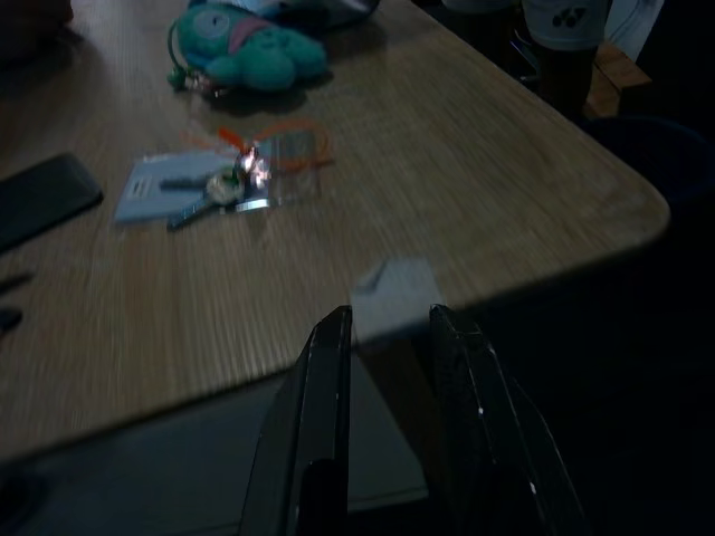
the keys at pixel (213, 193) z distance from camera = 22.2cm
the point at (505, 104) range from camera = 25.3cm
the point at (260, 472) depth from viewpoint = 6.5cm
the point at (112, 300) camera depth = 18.4cm
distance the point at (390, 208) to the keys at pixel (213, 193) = 9.1cm
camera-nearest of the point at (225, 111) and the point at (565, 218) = the point at (565, 218)
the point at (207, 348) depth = 16.2cm
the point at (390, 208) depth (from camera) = 19.6cm
